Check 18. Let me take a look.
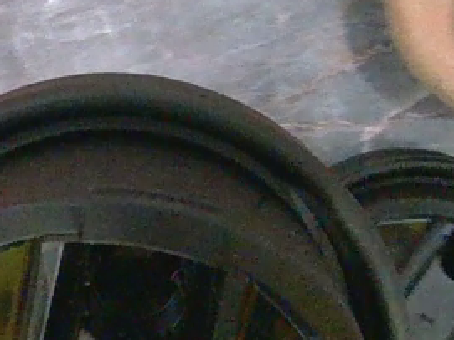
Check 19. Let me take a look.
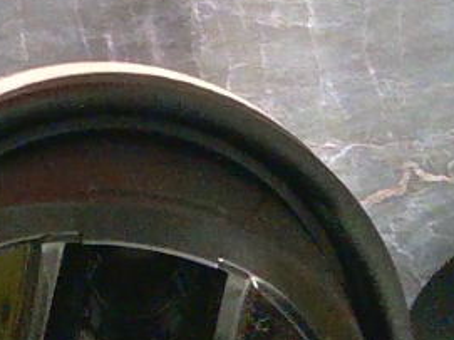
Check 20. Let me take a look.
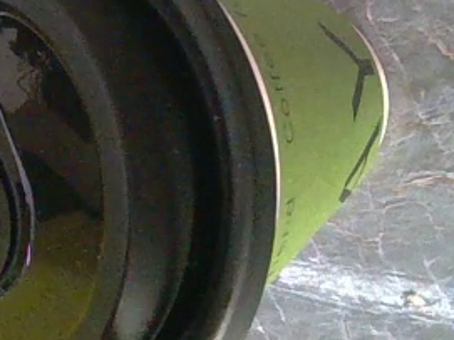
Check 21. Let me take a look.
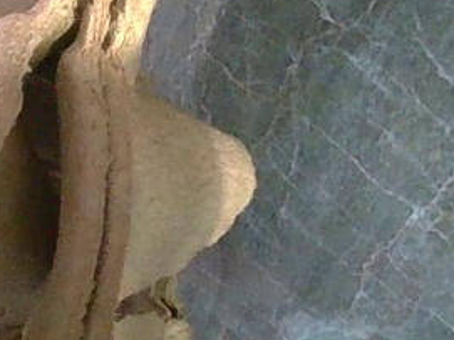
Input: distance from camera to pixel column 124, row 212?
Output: 0.084 m
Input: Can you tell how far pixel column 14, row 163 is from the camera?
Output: 0.087 m
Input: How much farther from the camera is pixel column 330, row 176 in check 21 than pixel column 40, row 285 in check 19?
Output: 0.066 m
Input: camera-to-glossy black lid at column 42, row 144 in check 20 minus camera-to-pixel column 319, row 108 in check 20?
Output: -0.030 m
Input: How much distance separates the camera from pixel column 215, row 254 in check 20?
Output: 0.089 m
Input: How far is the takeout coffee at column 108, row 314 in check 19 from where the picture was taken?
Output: 0.083 m
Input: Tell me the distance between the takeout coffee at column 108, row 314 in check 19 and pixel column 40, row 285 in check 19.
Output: 0.010 m
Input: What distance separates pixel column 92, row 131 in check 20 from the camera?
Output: 0.080 m
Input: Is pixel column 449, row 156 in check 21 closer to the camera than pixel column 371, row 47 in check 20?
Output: yes
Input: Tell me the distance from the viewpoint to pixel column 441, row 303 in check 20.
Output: 0.192 m
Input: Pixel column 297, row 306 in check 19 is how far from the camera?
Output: 0.080 m
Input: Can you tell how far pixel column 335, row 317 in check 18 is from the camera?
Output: 0.081 m
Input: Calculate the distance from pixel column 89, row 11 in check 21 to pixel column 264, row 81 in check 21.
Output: 0.076 m
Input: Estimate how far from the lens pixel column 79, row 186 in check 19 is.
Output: 0.077 m
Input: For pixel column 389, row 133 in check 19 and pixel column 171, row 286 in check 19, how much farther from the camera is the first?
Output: 0.132 m
